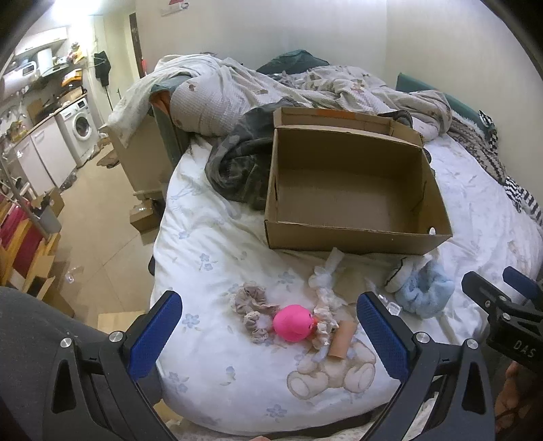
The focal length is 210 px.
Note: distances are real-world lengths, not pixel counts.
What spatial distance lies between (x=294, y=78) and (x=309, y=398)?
4.696 feet

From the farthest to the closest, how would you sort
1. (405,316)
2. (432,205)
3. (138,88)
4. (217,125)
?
(138,88) > (217,125) > (432,205) > (405,316)

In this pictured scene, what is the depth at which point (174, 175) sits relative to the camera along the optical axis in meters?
0.489

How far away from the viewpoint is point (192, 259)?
31.0 cm

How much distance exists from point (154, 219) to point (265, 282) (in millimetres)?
875

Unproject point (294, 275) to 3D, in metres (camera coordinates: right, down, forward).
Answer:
(0.035, 0.064, 0.292)

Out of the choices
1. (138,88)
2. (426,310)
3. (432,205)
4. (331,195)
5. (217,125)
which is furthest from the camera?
(138,88)

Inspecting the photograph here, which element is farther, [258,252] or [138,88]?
[138,88]

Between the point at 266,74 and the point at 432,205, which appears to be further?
the point at 266,74

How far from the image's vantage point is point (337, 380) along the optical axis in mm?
192

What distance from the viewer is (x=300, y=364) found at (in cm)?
20.9

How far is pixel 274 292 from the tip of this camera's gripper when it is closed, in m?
0.154

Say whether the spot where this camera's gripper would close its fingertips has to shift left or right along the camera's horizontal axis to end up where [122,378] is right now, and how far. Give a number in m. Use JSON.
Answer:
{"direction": "left", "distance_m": 0.047}

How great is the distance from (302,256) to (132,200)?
4.298 feet

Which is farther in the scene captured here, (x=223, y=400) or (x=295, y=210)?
(x=295, y=210)

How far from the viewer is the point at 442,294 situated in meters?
0.196

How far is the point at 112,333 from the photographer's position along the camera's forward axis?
61 millimetres

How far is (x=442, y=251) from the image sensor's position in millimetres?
296

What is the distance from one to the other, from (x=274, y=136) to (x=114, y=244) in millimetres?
1120

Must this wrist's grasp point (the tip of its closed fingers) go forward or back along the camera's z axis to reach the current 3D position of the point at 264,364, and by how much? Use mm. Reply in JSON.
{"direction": "forward", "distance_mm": 79}

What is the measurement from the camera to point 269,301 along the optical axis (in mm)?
268

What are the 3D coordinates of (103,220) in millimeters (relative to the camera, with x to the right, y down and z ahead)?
(-1114, -68, 1078)

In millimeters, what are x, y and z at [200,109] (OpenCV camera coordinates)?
(-185, -328, 474)

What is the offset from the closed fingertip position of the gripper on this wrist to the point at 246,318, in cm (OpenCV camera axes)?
(-2.7, 7.0, 10.3)

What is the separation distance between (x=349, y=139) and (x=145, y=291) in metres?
0.936

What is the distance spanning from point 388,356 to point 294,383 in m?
0.178

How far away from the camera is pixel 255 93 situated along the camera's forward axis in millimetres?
558
